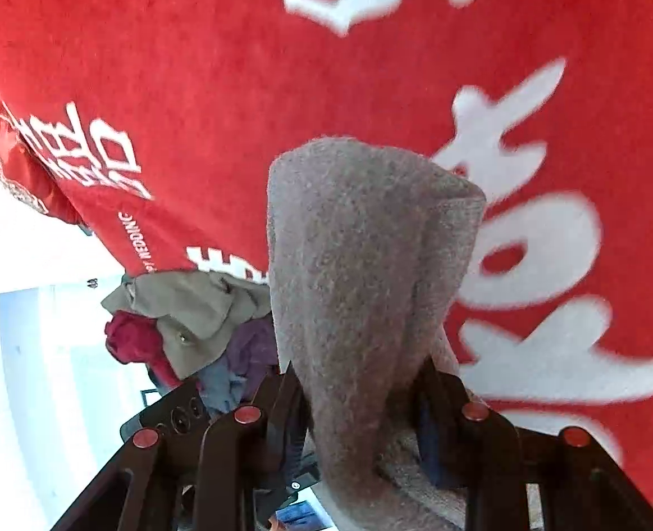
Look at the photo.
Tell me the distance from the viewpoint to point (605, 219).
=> 15.3 cm.
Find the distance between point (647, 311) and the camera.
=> 12.5 cm.
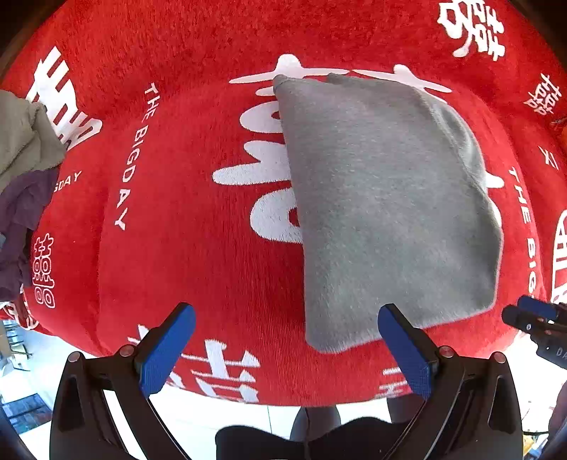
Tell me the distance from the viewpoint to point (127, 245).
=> 24.0 cm.
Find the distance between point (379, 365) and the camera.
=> 18.8 cm.
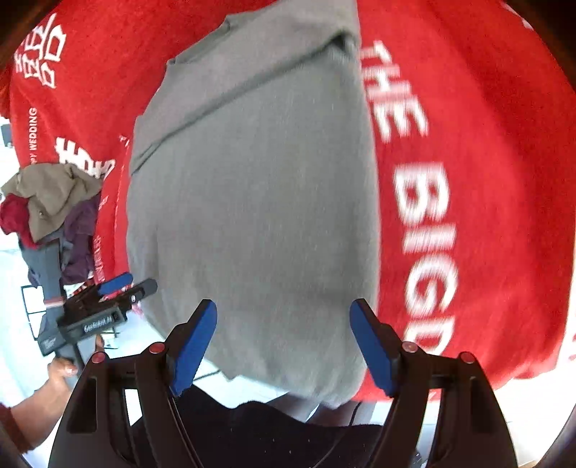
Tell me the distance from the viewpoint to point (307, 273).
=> 14.2 cm.
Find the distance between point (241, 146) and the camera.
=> 17.1 cm.
